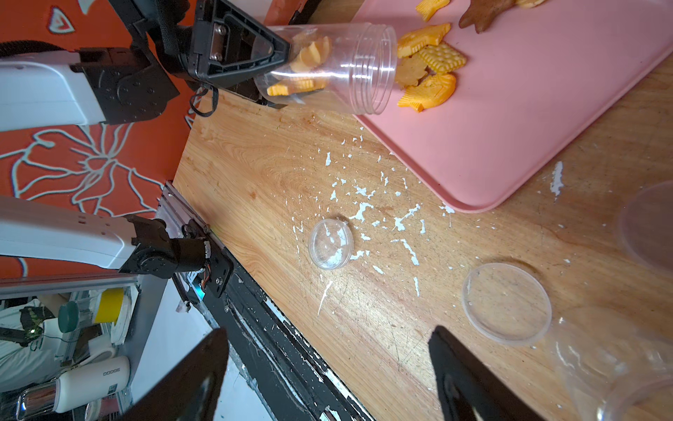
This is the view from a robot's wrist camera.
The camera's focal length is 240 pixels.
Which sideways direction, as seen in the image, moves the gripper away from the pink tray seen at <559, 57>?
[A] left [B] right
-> A
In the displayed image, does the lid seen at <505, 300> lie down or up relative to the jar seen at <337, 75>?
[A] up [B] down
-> B
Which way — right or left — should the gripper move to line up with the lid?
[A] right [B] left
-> A
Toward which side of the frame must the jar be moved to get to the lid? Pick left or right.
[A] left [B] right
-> B
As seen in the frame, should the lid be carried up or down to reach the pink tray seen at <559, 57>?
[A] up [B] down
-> A
